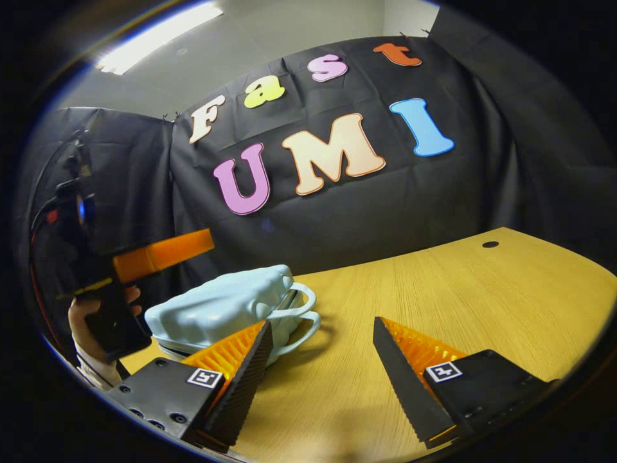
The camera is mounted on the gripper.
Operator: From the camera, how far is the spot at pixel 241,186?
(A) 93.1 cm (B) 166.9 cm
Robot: A
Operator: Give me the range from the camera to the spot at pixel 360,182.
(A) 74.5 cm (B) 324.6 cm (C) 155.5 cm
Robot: A
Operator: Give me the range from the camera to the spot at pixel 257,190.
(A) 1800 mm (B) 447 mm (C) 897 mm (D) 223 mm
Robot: C
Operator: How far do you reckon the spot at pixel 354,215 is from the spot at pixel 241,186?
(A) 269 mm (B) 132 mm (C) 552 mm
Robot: C
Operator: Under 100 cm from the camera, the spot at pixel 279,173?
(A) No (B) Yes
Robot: B
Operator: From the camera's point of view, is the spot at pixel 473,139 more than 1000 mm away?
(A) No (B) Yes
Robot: A
